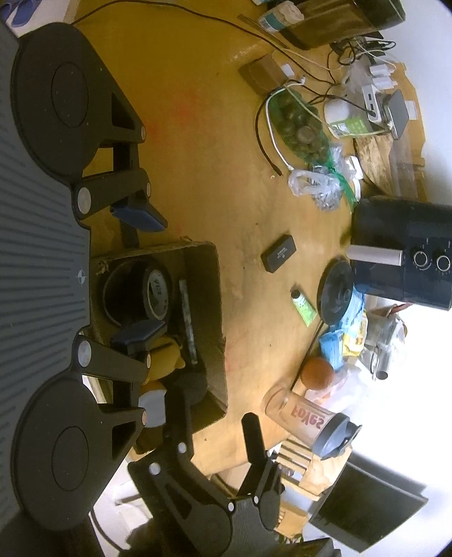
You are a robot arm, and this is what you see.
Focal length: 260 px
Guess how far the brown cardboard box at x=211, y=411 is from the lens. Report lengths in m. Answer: ~0.326 m.
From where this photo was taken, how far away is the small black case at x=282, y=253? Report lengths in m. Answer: ~0.417 m.
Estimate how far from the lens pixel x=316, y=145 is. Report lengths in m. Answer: ~0.382 m.
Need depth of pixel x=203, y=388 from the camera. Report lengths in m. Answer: ~0.329 m.
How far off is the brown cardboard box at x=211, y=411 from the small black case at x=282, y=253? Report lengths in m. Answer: ~0.269 m.
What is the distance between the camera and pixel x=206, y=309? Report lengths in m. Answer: ~0.304 m.
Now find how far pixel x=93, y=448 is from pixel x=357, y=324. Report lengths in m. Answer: ~0.697 m.
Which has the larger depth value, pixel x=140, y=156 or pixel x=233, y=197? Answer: Pixel x=233, y=197.
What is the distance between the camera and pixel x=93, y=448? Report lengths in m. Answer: ~0.055 m.
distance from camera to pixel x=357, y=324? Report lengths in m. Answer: ~0.617 m.
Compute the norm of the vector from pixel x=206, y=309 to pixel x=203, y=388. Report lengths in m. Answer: ~0.117 m.
